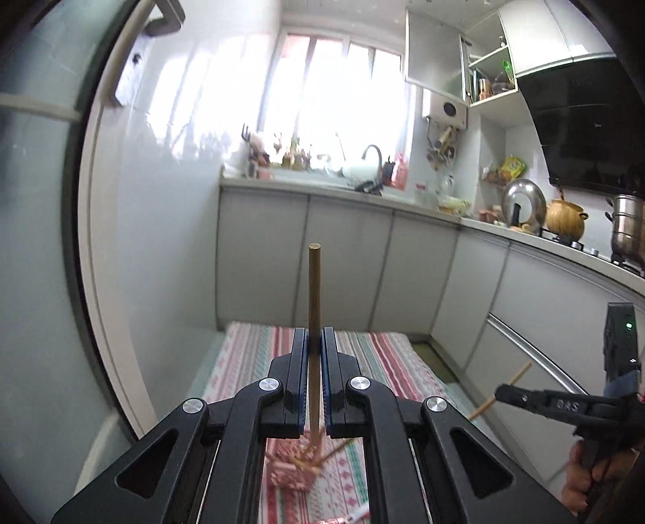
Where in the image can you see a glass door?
[53, 282]

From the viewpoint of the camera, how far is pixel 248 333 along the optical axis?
72.7 centimetres

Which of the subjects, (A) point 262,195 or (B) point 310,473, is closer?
(B) point 310,473

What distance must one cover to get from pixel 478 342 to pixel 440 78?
1.60 meters

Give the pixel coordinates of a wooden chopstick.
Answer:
(315, 290)

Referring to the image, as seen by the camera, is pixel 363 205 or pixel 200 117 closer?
pixel 200 117

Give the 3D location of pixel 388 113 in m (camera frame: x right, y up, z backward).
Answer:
(0.562, 1.220, -1.566)

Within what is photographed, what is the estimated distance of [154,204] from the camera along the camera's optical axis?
1.628 feet

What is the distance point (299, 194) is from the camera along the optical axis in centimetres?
105.9

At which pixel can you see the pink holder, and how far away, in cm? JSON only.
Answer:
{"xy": [292, 470], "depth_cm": 25.2}

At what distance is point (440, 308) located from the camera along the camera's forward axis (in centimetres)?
128.2

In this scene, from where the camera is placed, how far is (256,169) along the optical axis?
1.32 metres

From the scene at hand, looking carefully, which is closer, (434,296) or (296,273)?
(296,273)

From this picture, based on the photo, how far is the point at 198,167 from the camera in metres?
0.72

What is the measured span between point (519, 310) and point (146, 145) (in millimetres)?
1279

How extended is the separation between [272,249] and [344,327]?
1.813ft

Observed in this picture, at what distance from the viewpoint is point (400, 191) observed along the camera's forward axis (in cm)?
165.7

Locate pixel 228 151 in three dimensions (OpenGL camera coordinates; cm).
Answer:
(-40.5, 56.3, -101.1)

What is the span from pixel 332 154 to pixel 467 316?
136.8 centimetres

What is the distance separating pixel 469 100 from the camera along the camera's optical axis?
3.714 ft
